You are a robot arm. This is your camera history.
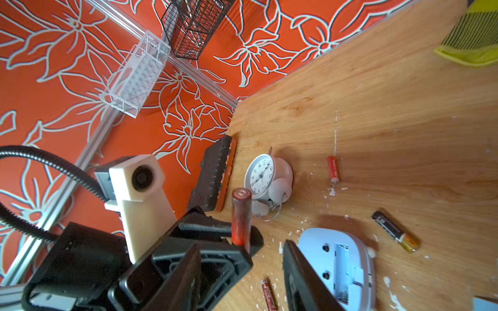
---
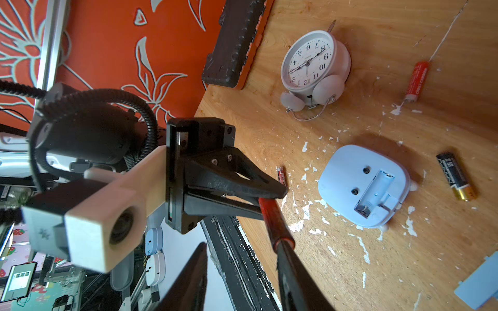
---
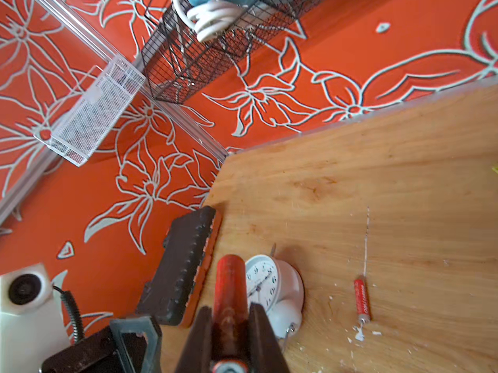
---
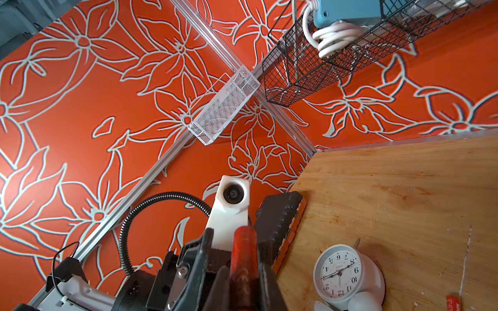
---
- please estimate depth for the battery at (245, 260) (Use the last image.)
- Somewhere near 9.4 centimeters.
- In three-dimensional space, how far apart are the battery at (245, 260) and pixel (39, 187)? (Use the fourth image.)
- Around 78.8 centimeters, point to point.
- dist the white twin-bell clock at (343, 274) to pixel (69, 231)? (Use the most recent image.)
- Approximately 74.3 centimeters.
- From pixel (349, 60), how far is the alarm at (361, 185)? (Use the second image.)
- Roughly 20.1 centimeters.
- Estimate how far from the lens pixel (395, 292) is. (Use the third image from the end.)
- That's 21.3 centimeters.
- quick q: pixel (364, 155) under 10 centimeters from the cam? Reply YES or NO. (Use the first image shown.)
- NO
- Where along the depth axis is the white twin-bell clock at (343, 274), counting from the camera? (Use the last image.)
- 38.6 centimeters, roughly.
